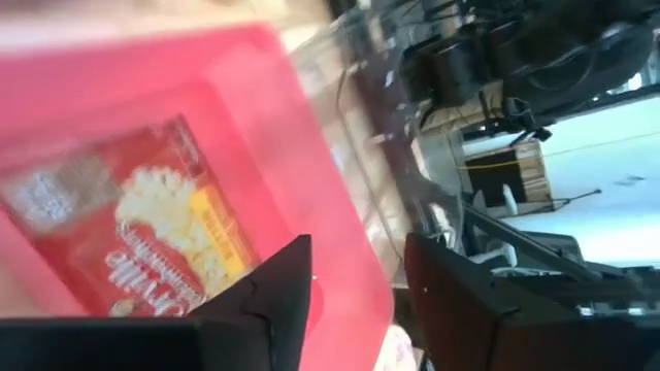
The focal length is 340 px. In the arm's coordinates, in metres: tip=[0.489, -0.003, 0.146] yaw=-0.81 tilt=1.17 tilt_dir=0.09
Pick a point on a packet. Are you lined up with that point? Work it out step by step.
Packet: pixel (155, 242)
Where the gripper would land if lowered vertically: (144, 286)
Offset right in the image: about -0.001 m
Offset up in the image: about 0.024 m
Image right, in the arm's axes = (cos(yaw), sin(yaw)) = (cos(-0.81), sin(-0.81)) = (0.689, -0.724)
Image up, in the arm's axes = (-sin(yaw), cos(yaw)) = (0.724, 0.689)
Move = offset right * image right + offset up * image up = -0.001 * (0.689, -0.724) + 0.024 * (0.724, 0.689) = (0.017, 0.017) m
Goal = tip + move = (0.489, -0.003) + (0.017, 0.017) = (0.506, 0.014) m
Distance to move = sqrt(0.017^2 + 0.017^2) = 0.024 m
Lined up (within 0.02 m)? 0.024 >= 0.02, so no
